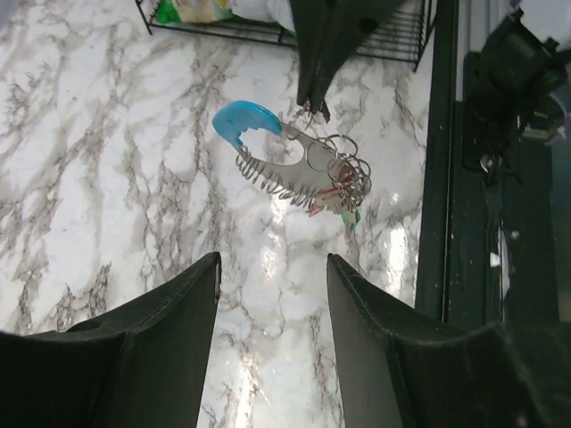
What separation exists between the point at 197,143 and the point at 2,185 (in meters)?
0.28

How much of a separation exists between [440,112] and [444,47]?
12.0 centimetres

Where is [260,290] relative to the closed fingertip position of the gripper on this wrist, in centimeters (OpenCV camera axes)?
(-2.7, 6.8, 27.2)

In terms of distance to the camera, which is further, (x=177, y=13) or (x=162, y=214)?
(x=177, y=13)

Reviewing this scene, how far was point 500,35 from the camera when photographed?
37.5 centimetres

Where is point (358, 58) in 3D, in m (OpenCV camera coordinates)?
(0.108, -0.245, 0.533)

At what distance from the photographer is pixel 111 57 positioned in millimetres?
553

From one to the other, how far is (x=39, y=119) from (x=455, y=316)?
0.64m

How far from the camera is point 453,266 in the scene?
0.42 m

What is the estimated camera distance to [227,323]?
0.41m

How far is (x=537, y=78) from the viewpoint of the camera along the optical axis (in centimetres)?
37.0

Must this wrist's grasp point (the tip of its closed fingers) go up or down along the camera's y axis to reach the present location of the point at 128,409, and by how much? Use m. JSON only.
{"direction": "down", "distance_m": 0.019}

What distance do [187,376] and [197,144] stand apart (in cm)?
43.3

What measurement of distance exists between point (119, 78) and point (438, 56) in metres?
0.49

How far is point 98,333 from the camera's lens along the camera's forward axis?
2.66 inches

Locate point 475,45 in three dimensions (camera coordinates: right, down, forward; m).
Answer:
(0.290, -0.269, 0.536)

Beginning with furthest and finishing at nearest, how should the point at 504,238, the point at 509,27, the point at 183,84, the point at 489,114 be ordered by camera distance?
the point at 183,84, the point at 489,114, the point at 504,238, the point at 509,27

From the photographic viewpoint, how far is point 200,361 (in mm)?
115

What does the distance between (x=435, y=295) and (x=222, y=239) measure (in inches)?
10.60

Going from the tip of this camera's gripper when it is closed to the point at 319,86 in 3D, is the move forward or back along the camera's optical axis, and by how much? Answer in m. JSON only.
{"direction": "forward", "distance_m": 0.033}

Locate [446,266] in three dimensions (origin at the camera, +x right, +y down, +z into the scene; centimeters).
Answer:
(19.5, 5.9, 42.7)

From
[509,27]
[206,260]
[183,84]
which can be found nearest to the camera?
[206,260]

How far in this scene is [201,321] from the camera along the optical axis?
115 mm

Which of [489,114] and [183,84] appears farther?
[183,84]

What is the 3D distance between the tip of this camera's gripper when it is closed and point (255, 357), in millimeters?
285

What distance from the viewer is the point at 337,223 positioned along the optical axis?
446 millimetres

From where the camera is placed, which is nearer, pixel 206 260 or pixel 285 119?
pixel 206 260
